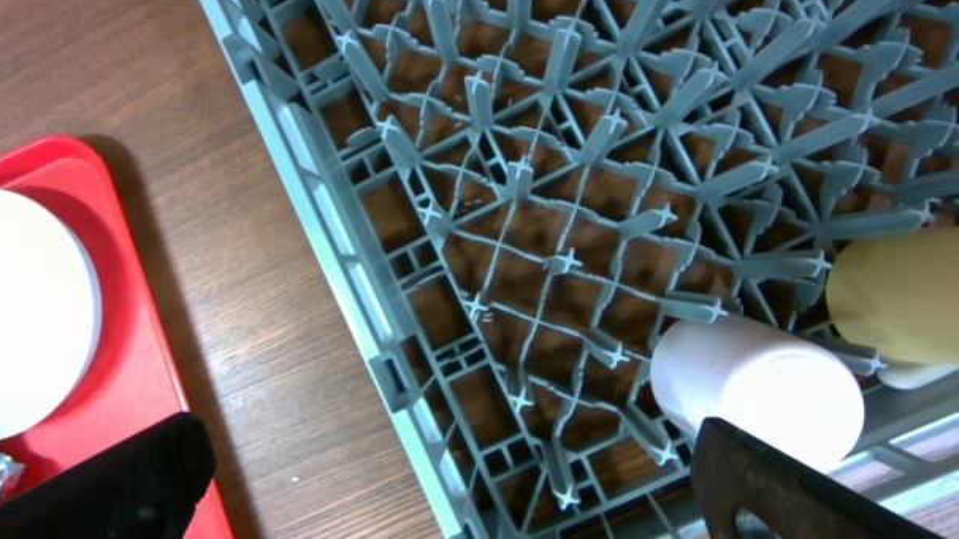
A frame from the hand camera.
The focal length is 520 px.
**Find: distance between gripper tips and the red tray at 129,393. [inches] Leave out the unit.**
14.8

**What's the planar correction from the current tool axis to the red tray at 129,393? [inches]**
9.4 left, then 7.2 down

